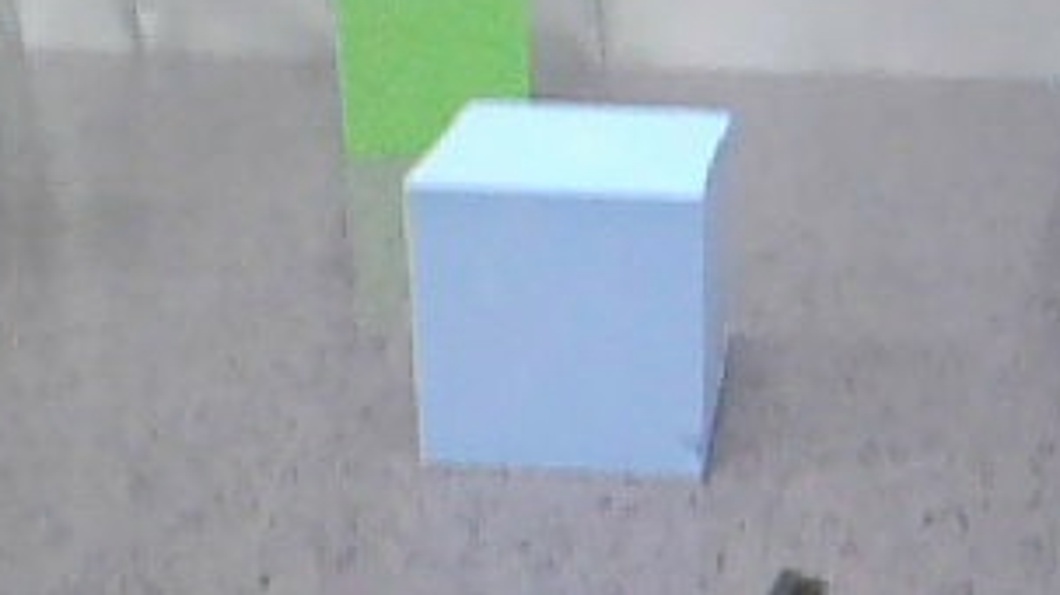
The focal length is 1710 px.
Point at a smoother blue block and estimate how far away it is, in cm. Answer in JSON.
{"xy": [571, 320], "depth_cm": 34.6}
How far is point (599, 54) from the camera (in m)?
0.69
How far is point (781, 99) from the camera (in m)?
0.65
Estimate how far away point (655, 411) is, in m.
0.35
